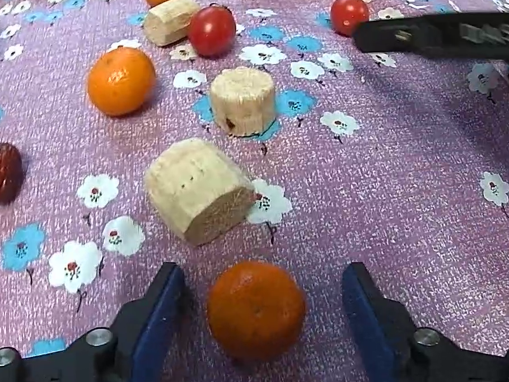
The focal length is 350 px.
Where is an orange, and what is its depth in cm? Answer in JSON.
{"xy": [256, 304], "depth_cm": 9.7}
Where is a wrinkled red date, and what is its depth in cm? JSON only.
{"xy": [0, 175], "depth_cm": 12.4}
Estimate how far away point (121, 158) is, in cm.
15.2
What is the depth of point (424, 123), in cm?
18.4
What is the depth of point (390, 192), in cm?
15.4
